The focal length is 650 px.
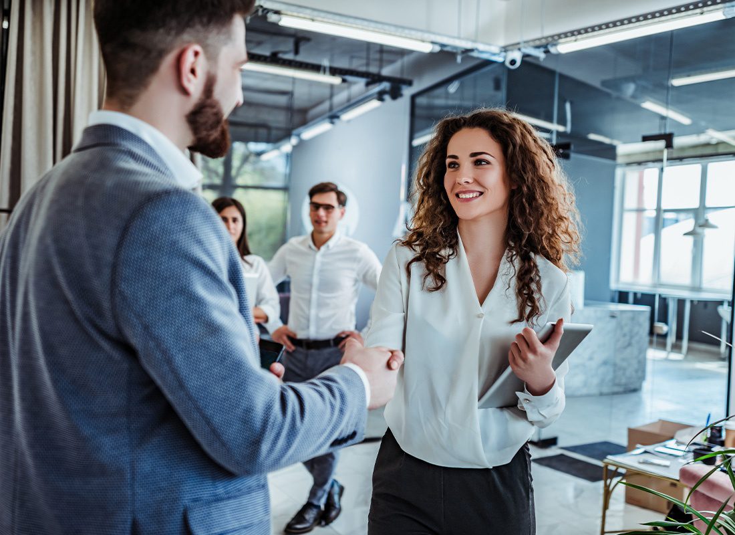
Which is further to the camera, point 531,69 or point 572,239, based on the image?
point 531,69

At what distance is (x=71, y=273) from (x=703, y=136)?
470cm

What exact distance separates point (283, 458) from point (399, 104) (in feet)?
23.1

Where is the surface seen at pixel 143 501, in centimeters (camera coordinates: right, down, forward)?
(-28, 29, 82)

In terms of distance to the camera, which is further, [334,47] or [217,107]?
[334,47]

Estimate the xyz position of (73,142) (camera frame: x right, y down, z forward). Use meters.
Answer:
(-2.03, -0.87, 4.50)

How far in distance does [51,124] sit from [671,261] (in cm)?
445

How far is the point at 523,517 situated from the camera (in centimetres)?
158

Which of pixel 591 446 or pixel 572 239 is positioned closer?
pixel 572 239

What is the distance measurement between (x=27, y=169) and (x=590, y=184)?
417 cm

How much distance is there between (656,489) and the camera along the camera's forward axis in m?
3.90

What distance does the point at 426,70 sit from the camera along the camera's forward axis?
24.1ft

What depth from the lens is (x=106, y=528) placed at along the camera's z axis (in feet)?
2.68

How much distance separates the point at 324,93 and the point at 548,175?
5.36 m

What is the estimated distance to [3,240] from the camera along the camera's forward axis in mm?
948

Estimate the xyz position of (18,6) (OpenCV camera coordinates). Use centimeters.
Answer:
(-232, -174, 433)

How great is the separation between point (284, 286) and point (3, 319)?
18.4 ft

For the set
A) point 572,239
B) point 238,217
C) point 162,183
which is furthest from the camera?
point 238,217

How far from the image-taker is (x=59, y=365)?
0.81m

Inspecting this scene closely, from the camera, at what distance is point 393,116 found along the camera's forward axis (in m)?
7.54

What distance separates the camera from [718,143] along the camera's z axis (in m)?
4.45

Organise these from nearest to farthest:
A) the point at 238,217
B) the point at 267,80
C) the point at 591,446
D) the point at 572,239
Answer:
the point at 572,239 → the point at 238,217 → the point at 591,446 → the point at 267,80

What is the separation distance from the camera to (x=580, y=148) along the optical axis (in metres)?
5.43
